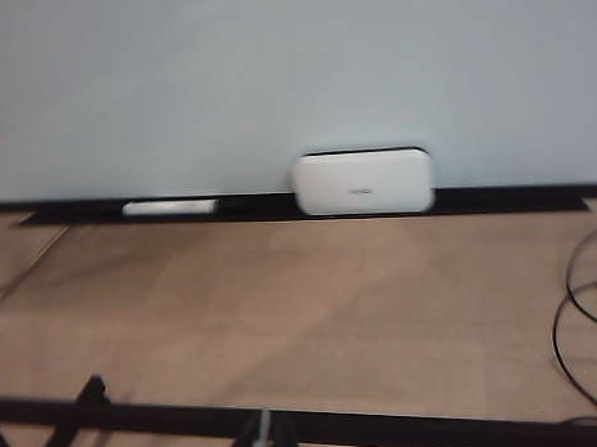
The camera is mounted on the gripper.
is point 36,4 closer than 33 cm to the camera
No
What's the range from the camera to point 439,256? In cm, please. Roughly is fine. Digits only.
158
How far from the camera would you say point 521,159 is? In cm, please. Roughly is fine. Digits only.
52
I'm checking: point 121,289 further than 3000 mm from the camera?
No
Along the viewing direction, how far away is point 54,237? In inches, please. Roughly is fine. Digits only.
84
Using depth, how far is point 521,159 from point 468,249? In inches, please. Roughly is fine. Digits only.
43
